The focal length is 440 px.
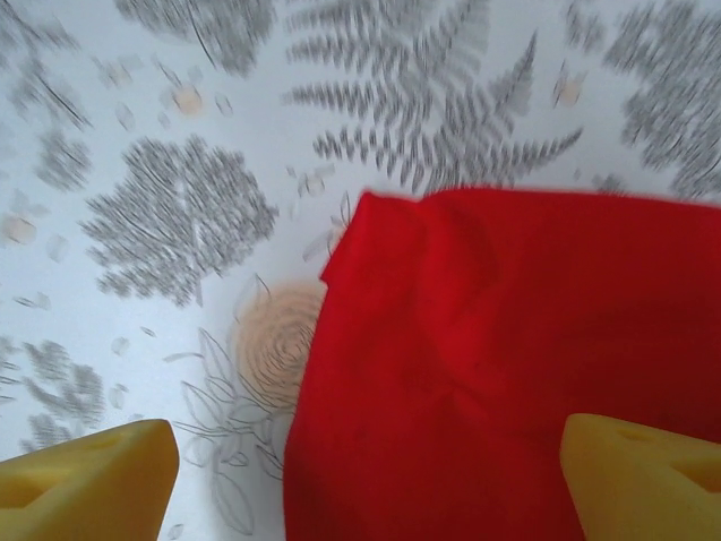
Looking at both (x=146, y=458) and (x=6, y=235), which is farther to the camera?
(x=6, y=235)

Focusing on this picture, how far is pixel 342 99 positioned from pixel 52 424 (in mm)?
144

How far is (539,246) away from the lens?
14.8cm

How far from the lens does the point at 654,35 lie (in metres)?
0.174

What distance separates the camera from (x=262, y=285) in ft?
0.482

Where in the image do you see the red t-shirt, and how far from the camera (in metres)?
[508,361], 0.141 metres

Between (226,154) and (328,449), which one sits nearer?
(328,449)

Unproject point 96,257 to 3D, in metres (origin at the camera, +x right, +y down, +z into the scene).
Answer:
(-0.087, -0.004, 0.146)

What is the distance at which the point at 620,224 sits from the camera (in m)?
0.150

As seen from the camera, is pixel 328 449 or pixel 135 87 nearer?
pixel 328 449

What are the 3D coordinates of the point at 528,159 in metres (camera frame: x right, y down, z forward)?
(0.061, -0.041, 0.161)

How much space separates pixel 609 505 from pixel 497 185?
109 millimetres

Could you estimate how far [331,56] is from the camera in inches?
6.48

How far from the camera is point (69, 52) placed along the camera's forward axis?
0.160m

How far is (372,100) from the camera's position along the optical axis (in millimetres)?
162

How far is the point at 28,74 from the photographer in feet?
0.516

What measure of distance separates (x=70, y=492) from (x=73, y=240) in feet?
0.354

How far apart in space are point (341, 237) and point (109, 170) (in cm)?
8.4
